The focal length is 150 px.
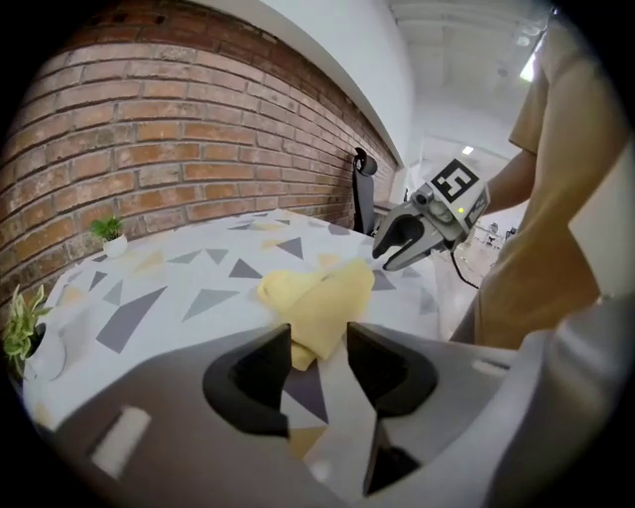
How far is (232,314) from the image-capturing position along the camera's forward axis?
151mm

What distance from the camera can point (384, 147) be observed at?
4.596 ft

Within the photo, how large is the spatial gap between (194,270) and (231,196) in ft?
1.091

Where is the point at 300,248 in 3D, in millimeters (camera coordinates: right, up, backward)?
(-42, 7, -324)

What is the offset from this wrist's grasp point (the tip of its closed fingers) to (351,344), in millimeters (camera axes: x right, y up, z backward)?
(14, -11, 19)

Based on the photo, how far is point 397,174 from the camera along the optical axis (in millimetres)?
2205

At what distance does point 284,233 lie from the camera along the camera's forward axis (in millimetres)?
390

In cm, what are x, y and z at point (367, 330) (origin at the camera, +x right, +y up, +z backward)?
(2.9, -4.7, -8.0)

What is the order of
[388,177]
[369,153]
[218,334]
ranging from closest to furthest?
1. [218,334]
2. [369,153]
3. [388,177]

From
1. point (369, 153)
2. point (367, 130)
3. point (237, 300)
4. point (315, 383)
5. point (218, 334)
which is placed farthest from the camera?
point (369, 153)

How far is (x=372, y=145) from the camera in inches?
45.21

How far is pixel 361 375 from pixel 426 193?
0.760ft

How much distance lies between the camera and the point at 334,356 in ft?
0.412

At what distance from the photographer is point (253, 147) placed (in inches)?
16.69

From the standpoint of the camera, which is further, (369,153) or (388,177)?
(388,177)

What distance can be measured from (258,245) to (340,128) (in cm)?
87.5

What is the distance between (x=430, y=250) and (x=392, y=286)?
86 millimetres

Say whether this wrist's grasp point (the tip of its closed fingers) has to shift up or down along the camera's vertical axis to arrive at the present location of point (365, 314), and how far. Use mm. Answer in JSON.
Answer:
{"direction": "down", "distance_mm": 27}

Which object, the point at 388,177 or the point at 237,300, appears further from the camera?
the point at 388,177

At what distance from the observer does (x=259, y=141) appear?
43.1cm

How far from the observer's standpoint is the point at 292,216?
544 millimetres

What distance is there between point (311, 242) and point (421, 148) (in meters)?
2.949

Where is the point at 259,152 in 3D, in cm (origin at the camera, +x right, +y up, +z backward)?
(-21.3, 35.4, -45.0)

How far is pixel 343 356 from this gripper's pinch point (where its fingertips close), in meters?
0.053

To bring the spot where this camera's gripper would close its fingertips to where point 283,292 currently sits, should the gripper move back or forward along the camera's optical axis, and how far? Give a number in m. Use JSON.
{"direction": "forward", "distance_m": 0.071}

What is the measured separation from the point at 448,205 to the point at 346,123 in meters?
0.958

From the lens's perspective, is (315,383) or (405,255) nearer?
(315,383)
